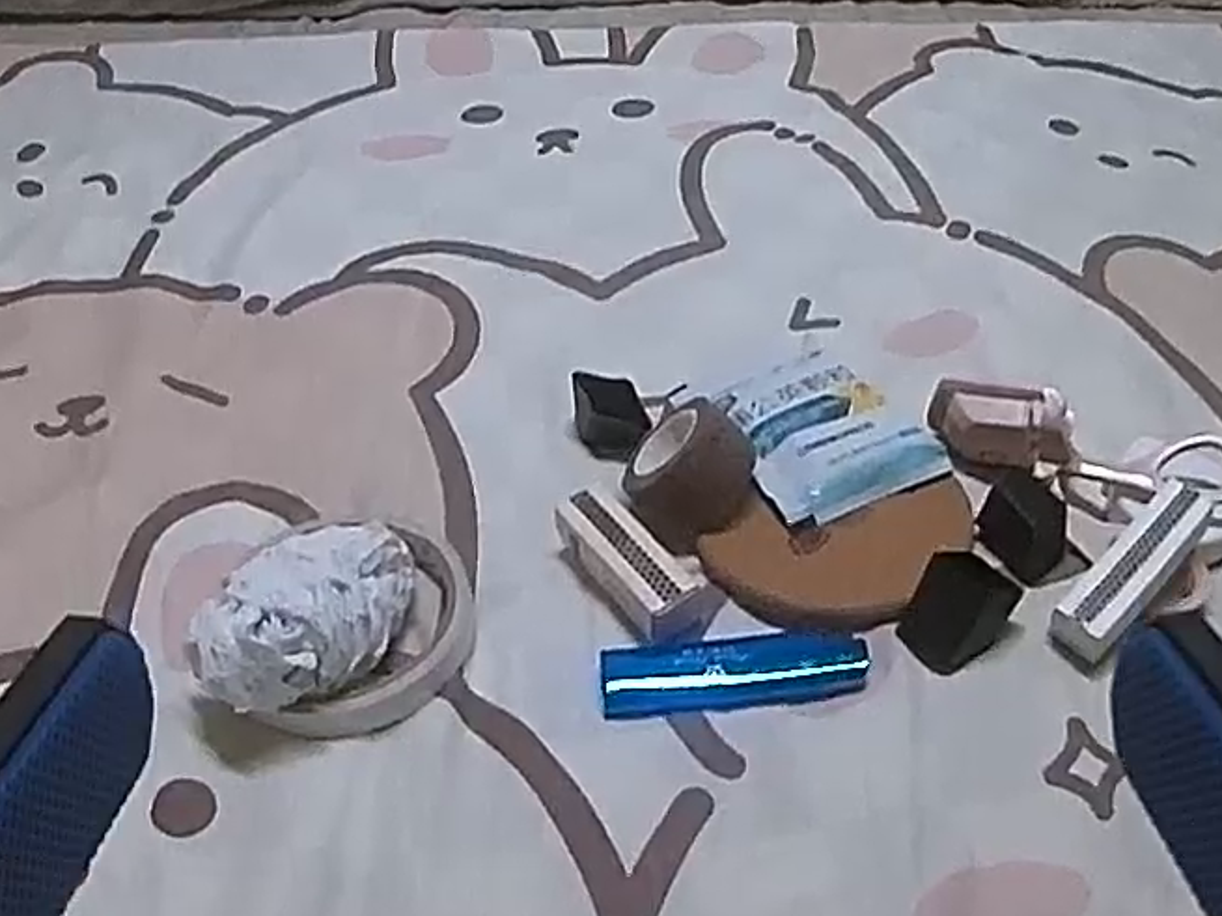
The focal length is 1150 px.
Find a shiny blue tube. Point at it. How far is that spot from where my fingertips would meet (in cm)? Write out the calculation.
Where the fingertips would meet: at (620, 598), depth: about 13.1 cm
Shiny blue tube: at (732, 672), depth: about 32.8 cm
Ahead = object depth - fingertip depth = 32.8 - 13.1 = 19.7 cm
Right of the fingertips: about 3.3 cm
Down from the fingertips: about 7.6 cm
Distance = sqrt(ahead^2 + right^2 + down^2) = sqrt(19.7^2 + 3.3^2 + 7.6^2) = 21.4 cm
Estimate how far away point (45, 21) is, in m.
0.737
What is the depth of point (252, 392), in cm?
45.7
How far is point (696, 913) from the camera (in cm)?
26.7
